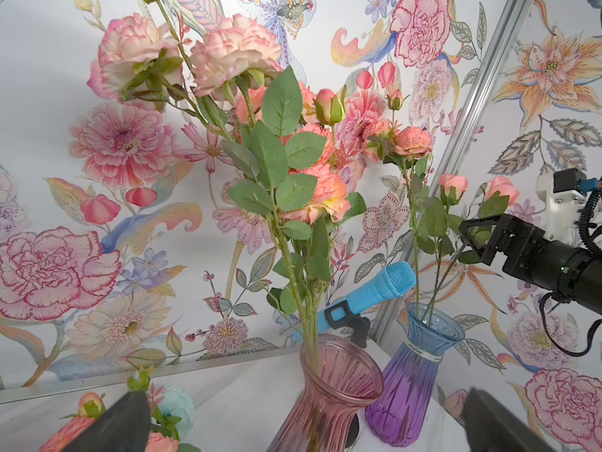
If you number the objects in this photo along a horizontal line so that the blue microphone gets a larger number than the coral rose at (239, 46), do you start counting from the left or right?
Left
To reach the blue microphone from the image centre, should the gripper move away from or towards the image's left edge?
Away from
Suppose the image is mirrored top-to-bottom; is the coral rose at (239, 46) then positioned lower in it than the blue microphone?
Yes
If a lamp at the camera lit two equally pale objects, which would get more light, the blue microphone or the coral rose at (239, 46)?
The coral rose
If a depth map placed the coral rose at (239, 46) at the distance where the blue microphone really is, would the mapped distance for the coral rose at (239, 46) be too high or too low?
Too high
